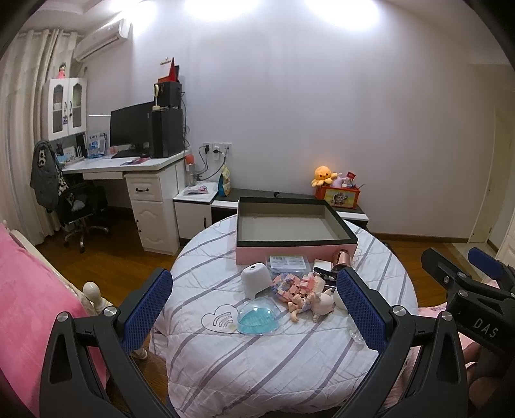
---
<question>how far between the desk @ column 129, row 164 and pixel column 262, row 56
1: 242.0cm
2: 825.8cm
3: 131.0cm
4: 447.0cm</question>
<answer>3</answer>
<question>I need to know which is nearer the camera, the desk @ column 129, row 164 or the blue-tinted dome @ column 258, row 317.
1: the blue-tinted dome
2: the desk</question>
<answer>1</answer>
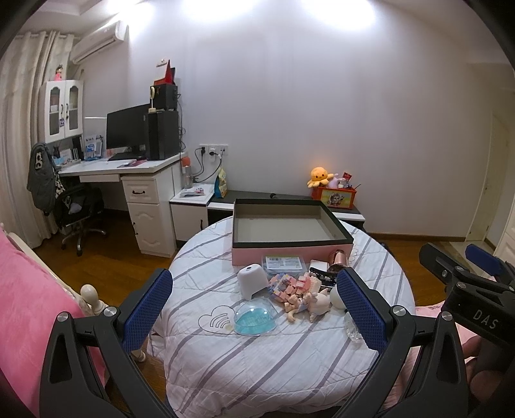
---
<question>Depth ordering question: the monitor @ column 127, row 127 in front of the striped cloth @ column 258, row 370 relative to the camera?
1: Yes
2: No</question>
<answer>2</answer>
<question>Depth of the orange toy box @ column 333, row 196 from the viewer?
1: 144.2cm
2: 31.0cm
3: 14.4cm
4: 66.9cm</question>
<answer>1</answer>
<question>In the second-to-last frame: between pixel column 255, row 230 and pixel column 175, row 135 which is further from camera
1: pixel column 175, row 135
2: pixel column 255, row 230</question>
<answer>1</answer>
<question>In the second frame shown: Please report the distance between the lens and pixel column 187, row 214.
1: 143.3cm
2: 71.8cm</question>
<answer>1</answer>
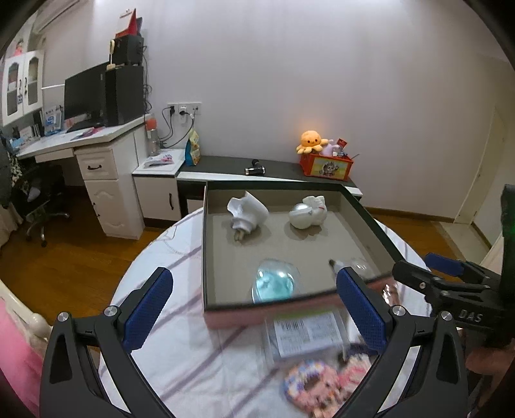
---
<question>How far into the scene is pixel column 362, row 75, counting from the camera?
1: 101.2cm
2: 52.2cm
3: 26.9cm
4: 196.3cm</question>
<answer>1</answer>
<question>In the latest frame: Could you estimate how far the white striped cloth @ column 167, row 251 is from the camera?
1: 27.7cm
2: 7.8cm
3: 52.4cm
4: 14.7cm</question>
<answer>1</answer>
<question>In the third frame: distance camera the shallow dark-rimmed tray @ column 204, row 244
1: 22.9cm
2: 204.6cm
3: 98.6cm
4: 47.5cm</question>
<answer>1</answer>
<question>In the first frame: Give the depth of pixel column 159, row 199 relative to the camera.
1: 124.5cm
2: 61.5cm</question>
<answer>1</answer>
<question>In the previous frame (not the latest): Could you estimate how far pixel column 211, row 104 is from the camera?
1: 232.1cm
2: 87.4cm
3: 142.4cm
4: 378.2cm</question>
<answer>3</answer>
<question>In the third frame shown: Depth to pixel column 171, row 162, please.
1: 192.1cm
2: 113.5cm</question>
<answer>2</answer>
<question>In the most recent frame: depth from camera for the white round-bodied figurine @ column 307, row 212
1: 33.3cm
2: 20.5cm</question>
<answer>1</answer>
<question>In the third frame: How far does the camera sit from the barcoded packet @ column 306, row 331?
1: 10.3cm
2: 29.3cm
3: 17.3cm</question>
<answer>3</answer>
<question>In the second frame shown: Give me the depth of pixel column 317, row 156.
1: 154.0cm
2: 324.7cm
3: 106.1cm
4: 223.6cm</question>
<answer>1</answer>
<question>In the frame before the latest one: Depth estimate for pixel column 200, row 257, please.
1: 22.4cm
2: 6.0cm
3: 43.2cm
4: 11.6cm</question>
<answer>3</answer>
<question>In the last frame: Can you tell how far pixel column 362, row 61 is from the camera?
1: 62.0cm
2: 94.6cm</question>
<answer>2</answer>
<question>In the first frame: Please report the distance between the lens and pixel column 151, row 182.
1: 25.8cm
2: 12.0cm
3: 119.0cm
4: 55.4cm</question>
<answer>3</answer>
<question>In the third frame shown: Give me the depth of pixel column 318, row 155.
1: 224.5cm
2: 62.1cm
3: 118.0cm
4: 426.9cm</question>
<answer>3</answer>
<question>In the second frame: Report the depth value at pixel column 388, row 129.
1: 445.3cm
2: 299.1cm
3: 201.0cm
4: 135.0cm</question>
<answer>4</answer>
